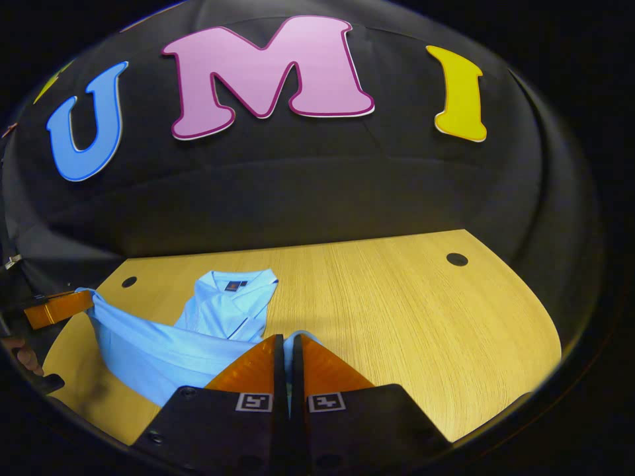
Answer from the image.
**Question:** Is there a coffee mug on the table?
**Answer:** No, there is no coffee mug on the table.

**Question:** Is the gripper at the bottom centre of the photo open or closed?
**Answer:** The gripper looks closed or nearly closed.

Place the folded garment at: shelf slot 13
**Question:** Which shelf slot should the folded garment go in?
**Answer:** The folded garment should go in shelf slot 13.

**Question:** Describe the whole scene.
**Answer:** A light blue collared shirt lies on a wooden table, with a black gripper with orange fingers in front of it and another orange-tipped gripper holding part of the fabric at the left. Behind the table is a black cloth backdrop with large colourful letters on it.

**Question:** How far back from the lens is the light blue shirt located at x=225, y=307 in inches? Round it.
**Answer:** 13 inches.

